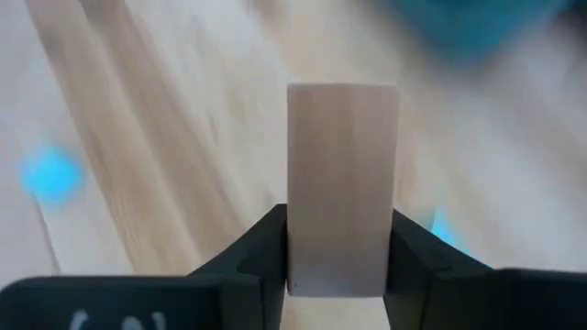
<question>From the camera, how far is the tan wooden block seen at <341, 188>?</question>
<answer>~3.1 inches</answer>
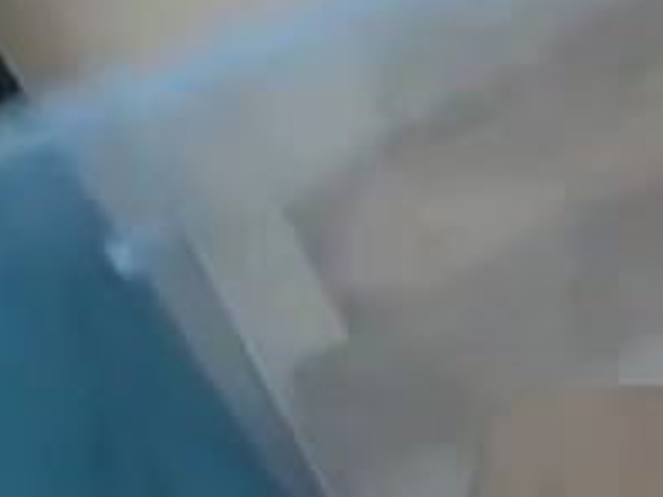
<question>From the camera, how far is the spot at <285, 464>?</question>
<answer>~8.9 inches</answer>
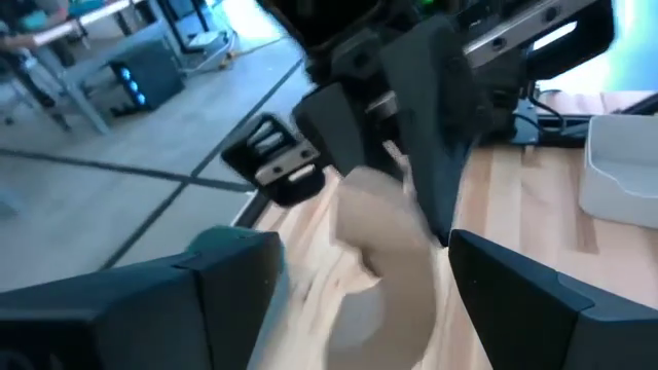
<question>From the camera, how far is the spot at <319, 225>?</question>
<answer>~21.4 inches</answer>
